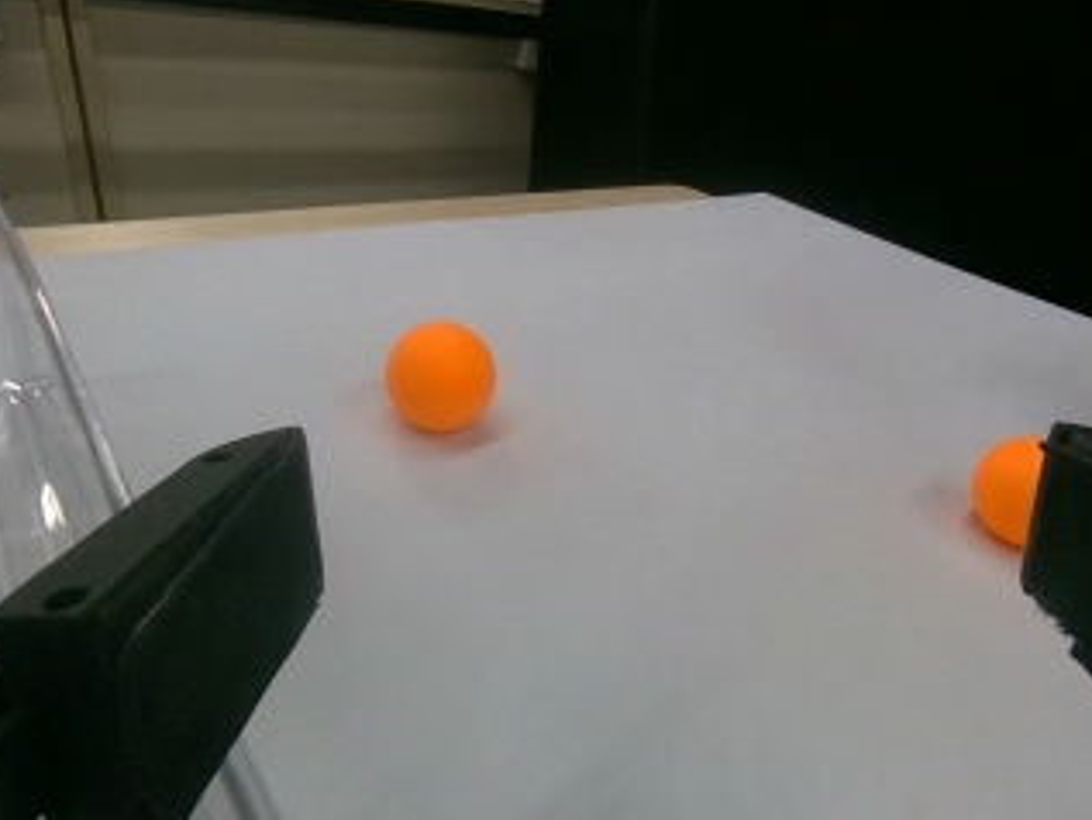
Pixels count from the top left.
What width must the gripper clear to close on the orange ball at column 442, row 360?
37 millimetres
